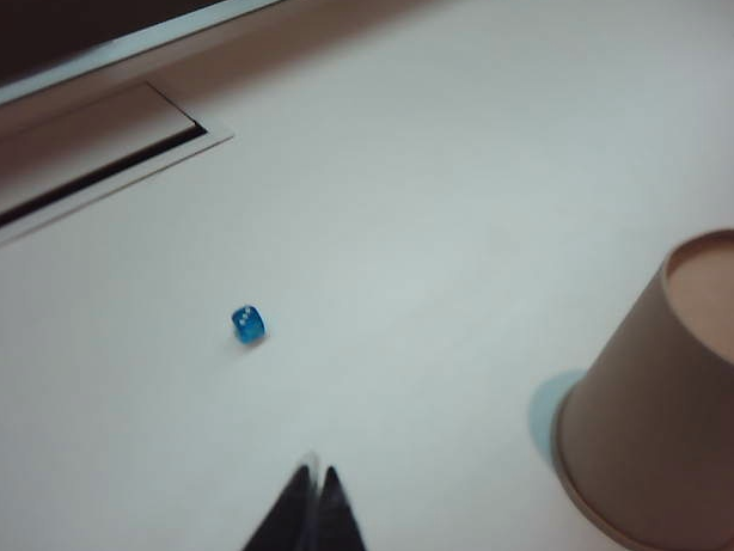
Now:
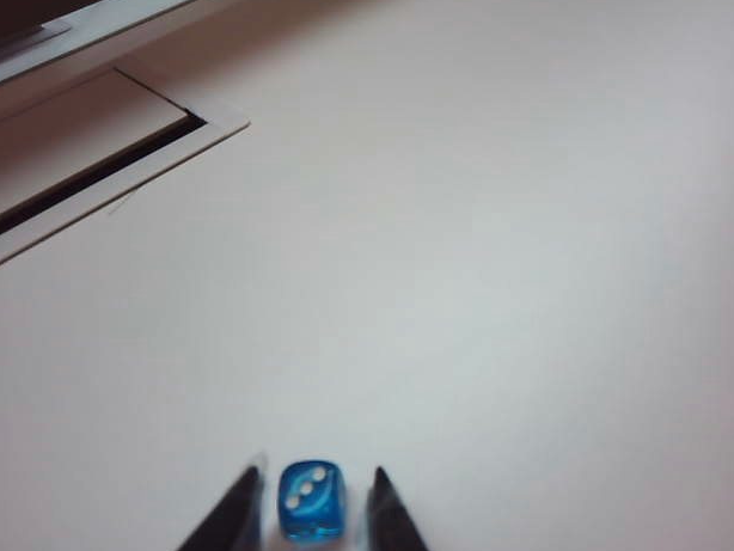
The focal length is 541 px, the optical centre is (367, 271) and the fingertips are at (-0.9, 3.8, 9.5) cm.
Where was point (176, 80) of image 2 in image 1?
[190, 96]
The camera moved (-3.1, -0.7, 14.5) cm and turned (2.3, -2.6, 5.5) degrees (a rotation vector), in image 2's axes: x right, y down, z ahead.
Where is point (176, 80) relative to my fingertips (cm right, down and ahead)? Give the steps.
In image 1: (190, 96)
Lens distortion: small
Without the rotation = (190, 96) rotated by (-2.3, 2.6, -5.5) degrees = (204, 138)
Disparity in y = 138 - 80 = 58 px
Pixels from centre = 138 - 271 = -133 px
Depth = (focal length * move down - pixels from centre * move ahead) / disparity = (541 * (-0.7) - (-133) * 14.5) / 58 = (-378.7 - (-1928.5)) / 58 = 1549.8 / 58 = 26.7 cm
Right of the camera = (x - centre x) * depth / focal length = (176 - 367) * 26.7 / 541 = -9.4 cm
Down from the camera = (y - centre y) * depth / focal length = (80 - 271) * 26.7 / 541 = -9.4 cm
Offset = (right, down, depth) - fingertips = (-9.4, -9.4, 26.7) - (-0.9, 3.8, 9.5) = (-8.5, -13.2, 17.2) cm
Would the fingertips close on that exact spot? no
